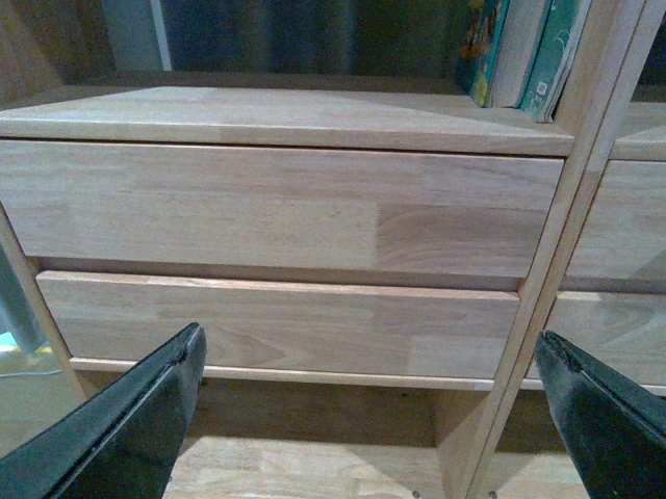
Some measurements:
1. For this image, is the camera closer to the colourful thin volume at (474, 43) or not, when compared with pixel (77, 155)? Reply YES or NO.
NO
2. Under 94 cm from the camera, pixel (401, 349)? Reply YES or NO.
YES
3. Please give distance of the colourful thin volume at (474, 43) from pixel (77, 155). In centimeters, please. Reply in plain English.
Straight-line distance, the colourful thin volume at (474, 43) to pixel (77, 155): 46.1 cm.
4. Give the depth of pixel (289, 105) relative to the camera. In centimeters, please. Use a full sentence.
The estimated depth of pixel (289, 105) from the camera is 44.5 cm.
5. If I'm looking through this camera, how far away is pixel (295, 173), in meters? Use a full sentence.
The z-distance from the camera to pixel (295, 173) is 0.393 m.
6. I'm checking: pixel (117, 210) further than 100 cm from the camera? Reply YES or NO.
NO
